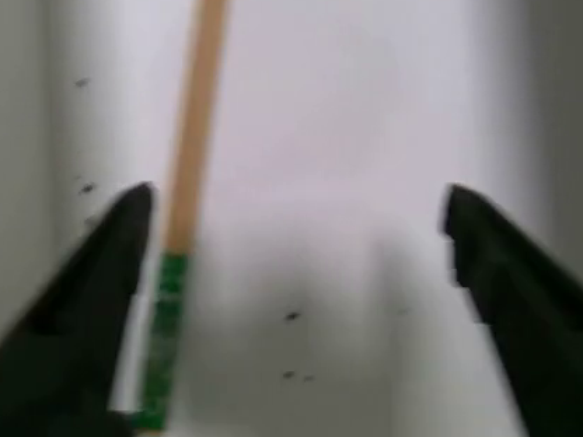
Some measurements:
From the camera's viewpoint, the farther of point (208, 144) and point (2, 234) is point (208, 144).
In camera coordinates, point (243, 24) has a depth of 19.1 cm.
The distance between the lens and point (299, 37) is 19.5 cm.
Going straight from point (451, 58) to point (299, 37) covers 7.0 cm.
